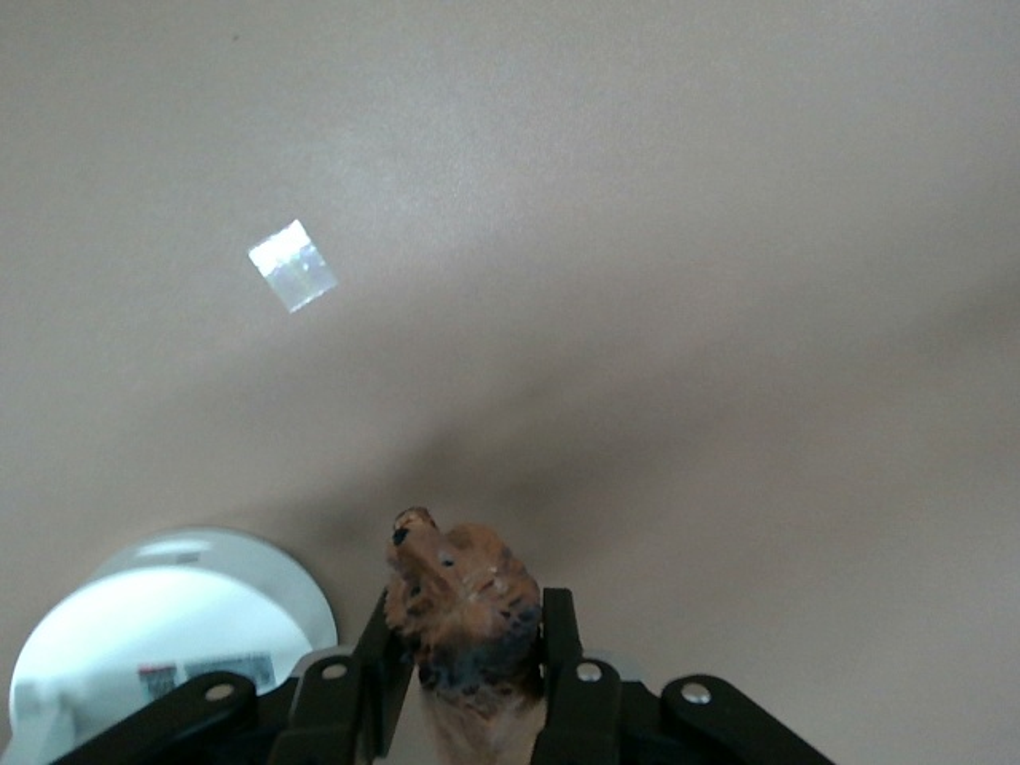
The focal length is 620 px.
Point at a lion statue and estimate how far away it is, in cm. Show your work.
Position in the image: (459, 612)
Edge pixels: (399, 635), (539, 635)
Span in the image = 539 − 399 = 140 px
True span ≈ 3.1 cm
Depth = focal length × true span ÷ span in the image = 620 × 3.1 ÷ 140 = 13.7 cm
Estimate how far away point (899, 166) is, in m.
0.279
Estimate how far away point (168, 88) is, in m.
0.232
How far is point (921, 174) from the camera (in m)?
0.281
